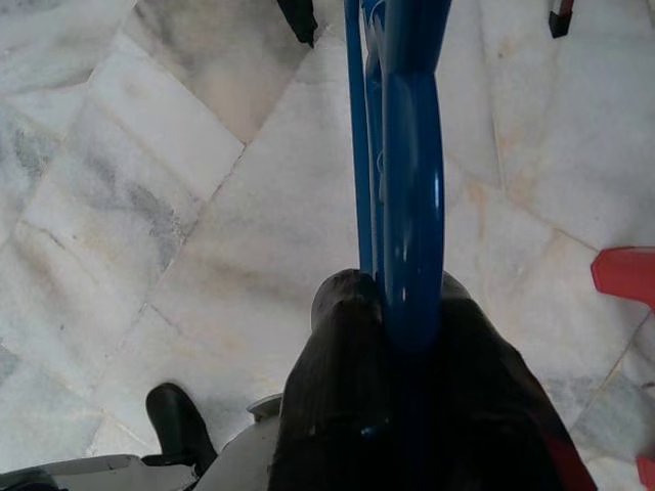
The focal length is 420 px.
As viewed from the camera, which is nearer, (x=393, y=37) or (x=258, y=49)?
(x=393, y=37)

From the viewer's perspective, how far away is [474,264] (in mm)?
643

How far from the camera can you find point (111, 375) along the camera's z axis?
67.8cm

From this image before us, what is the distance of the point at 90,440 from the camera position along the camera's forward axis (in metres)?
0.675

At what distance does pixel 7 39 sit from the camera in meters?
0.737

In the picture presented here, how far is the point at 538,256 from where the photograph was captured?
0.635 metres

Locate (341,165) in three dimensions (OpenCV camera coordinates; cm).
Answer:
(2.4, -12.0, 65.7)

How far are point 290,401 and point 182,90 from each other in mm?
730

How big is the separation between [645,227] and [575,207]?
0.348ft

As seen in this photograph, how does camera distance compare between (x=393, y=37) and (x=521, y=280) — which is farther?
(x=521, y=280)

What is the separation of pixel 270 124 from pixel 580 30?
0.516 meters

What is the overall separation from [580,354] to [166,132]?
75.3 cm

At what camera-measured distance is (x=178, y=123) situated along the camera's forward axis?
0.690 m

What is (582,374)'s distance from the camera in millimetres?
620

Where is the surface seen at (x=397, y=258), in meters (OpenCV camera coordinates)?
(0.011, 0.003, 0.063)

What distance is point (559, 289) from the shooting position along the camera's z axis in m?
0.630

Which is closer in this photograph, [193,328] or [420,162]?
[420,162]

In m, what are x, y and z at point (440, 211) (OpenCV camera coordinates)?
(0.017, -0.004, 0.062)

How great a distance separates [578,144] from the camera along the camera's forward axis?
0.639m

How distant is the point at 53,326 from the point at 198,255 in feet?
0.932

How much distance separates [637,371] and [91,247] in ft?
2.932
